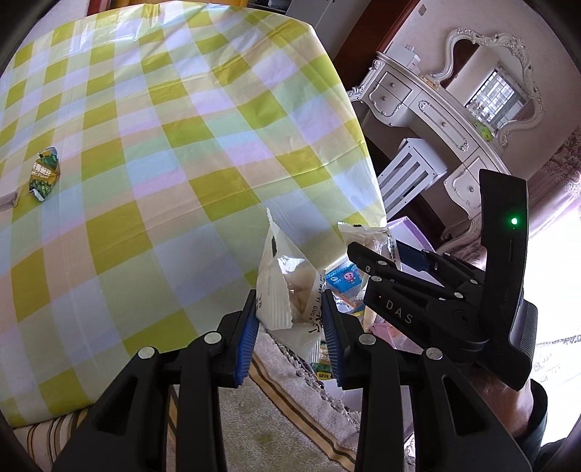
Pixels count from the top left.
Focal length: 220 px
(1) Which one's further back, the spot at column 384, row 140 or the spot at column 364, row 269?
Solution: The spot at column 384, row 140 is deeper.
(2) camera to the spot at column 332, row 172 distance pls
Solution: I'd estimate 286mm.
(3) Let me know the depth of the spot at column 129, row 92.
Solution: Roughly 223mm.
(4) Which one is farther, camera-wise: the spot at column 434, row 147 or the spot at column 159, row 245?
Solution: Farther: the spot at column 434, row 147
(5) How far away does the spot at column 441, row 142 sit from the point where this was shot?
Solution: Maybe 1080mm.
(6) How far from the spot at column 129, row 92 is the spot at column 364, row 269?
Solution: Somewhere around 412mm.
